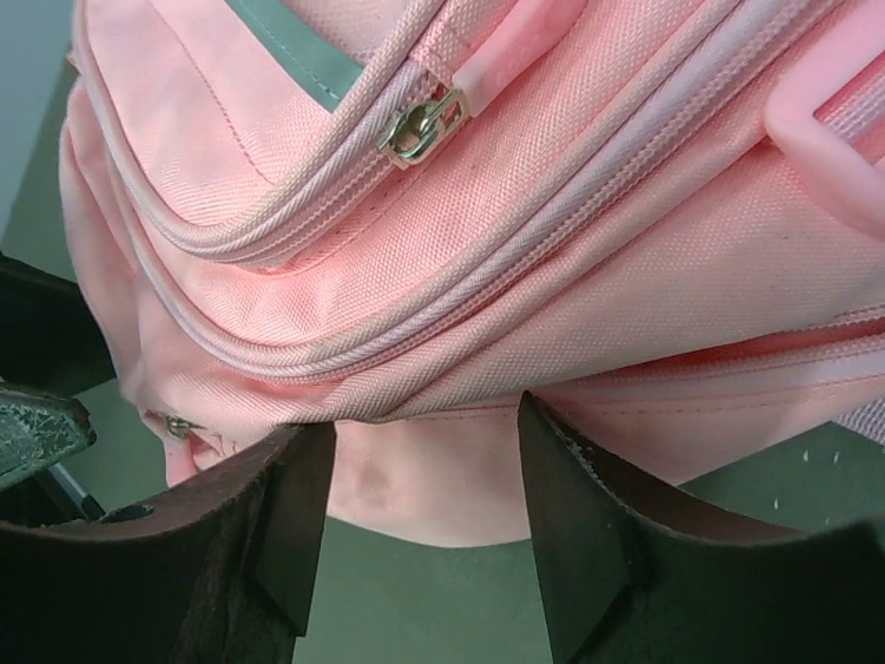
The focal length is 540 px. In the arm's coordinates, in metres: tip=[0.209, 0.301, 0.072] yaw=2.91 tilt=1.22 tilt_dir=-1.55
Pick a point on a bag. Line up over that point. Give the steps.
Bag: at (382, 217)
Where the gripper would land: (428, 410)
Error right in the image ≈ 0.018 m (measured parallel to the ground, though from here the point appears left of the landing spot)
Error up in the image ≈ 0.033 m
Image right, in the arm's axes = (cos(yaw), sin(yaw)) = (cos(2.91), sin(2.91)) = (-0.973, 0.230)
Image up, in the arm's axes = (-sin(yaw), cos(yaw)) = (-0.230, -0.973)
Move = error right * image right + error up * image up = 0.018 * (-0.973, 0.230) + 0.033 * (-0.230, -0.973) = (-0.025, -0.028) m
Target = tip + move = (0.209, 0.301) + (-0.025, -0.028) = (0.184, 0.273) m
Length of the move = sqrt((-0.025)^2 + (-0.028)^2) = 0.038 m
Already lined up (within 0.02 m)? 0.038 >= 0.02, so no
